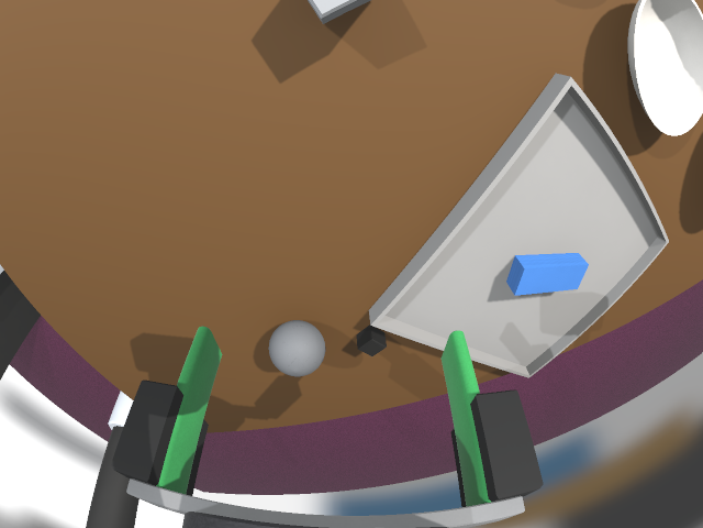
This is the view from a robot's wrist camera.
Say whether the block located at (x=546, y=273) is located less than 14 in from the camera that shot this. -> Yep.
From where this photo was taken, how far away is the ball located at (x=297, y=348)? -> 8.4 in.
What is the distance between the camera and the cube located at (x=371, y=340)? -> 9.4 in.
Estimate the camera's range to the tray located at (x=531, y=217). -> 7.7 in.
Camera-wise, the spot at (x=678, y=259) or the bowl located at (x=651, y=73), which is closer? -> The bowl located at (x=651, y=73).
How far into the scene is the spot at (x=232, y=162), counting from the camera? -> 6.6 in.
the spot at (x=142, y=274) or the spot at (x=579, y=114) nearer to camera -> The spot at (x=579, y=114).
